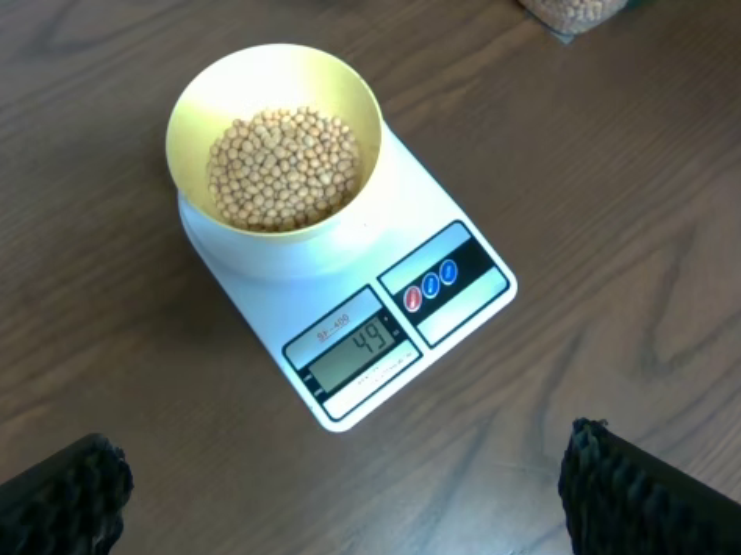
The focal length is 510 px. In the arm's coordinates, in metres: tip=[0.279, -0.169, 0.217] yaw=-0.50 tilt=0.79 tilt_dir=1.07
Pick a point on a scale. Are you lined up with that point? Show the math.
Scale: pixel (410, 222)
Going straight down, the gripper lands at: (342, 459)
Gap right in the picture ≈ 0.043 m
Gap up in the picture ≈ 0.144 m
Picture right, in the arm's axes = (cos(yaw), sin(yaw)) = (cos(-0.50), sin(-0.50)) = (0.878, -0.479)
Picture up, in the arm's axes = (-sin(yaw), cos(yaw)) = (0.479, 0.878)
Move = gap right * picture right + gap up * picture up = 0.043 * (0.878, -0.479) + 0.144 * (0.479, 0.878) = (0.107, 0.106) m
Goal = tip + move = (0.279, -0.169) + (0.107, 0.106) = (0.386, -0.063) m
Distance to move = sqrt(0.107^2 + 0.106^2) = 0.151 m
Lined up (within 0.02 m)? 0.151 >= 0.02, so no
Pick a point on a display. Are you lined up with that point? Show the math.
Display: pixel (357, 340)
Going straight down, the gripper lands at: (342, 459)
Gap right in the picture ≈ 0.008 m
Gap up in the picture ≈ 0.068 m
Picture right, in the arm's axes = (cos(yaw), sin(yaw)) = (cos(-0.50), sin(-0.50)) = (0.878, -0.479)
Picture up, in the arm's axes = (-sin(yaw), cos(yaw)) = (0.479, 0.878)
Move = gap right * picture right + gap up * picture up = 0.008 * (0.878, -0.479) + 0.068 * (0.479, 0.878) = (0.040, 0.056) m
Goal = tip + move = (0.279, -0.169) + (0.040, 0.056) = (0.319, -0.113) m
Distance to move = sqrt(0.040^2 + 0.056^2) = 0.069 m
Lined up (within 0.02 m)? 0.069 >= 0.02, so no
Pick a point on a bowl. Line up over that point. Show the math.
Bowl: pixel (193, 110)
Going straight down, the gripper lands at: (342, 459)
Gap right in the picture ≈ -0.087 m
Gap up in the picture ≈ 0.189 m
Picture right, in the arm's axes = (cos(yaw), sin(yaw)) = (cos(-0.50), sin(-0.50)) = (0.878, -0.479)
Picture up, in the arm's axes = (-sin(yaw), cos(yaw)) = (0.479, 0.878)
Move = gap right * picture right + gap up * picture up = -0.087 * (0.878, -0.479) + 0.189 * (0.479, 0.878) = (0.014, 0.208) m
Goal = tip + move = (0.279, -0.169) + (0.014, 0.208) = (0.293, 0.039) m
Distance to move = sqrt(0.014^2 + 0.208^2) = 0.208 m
Lined up before moving (within 0.02 m)? 0.208 >= 0.02, so no
